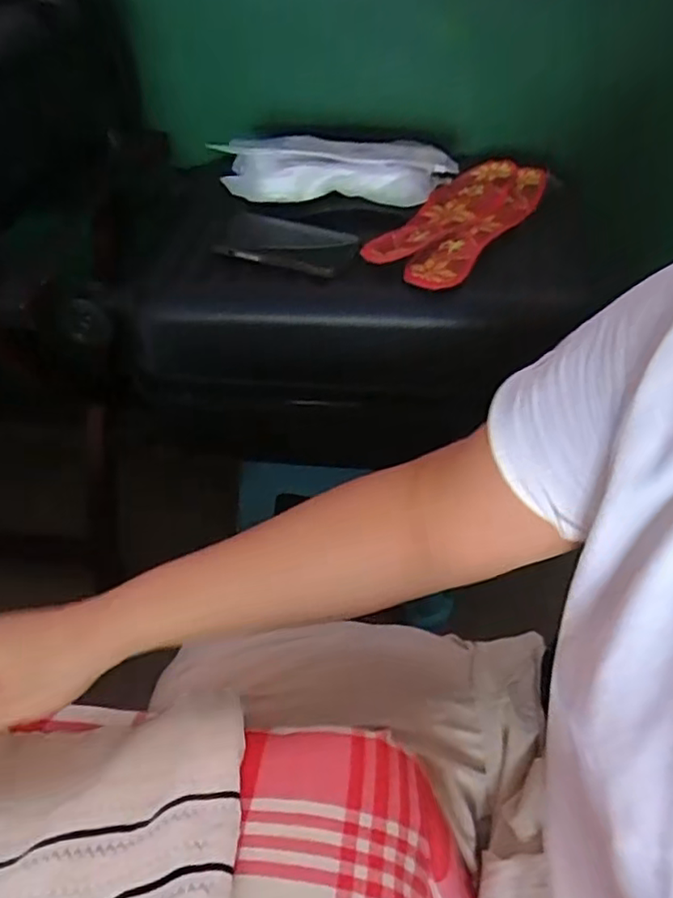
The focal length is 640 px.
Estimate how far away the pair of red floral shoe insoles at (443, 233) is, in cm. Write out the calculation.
Edge pixels: (403, 280), (545, 169)
Real size ≈ 19.1 cm
Size in the image = √((545 − 403)² + (280 − 169)²) = 180 px
Distance from the camera = focal length × real size / size in the image = 640 × 19.1 / 180 = 67.9 cm
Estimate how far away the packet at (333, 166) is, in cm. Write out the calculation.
Edge pixels: (210, 149), (450, 157)
Real size ≈ 26.9 cm
Size in the image = √((450 − 210)² + (157 − 149)²) = 240 px
Distance from the camera = focal length × real size / size in the image = 640 × 26.9 / 240 = 71.7 cm
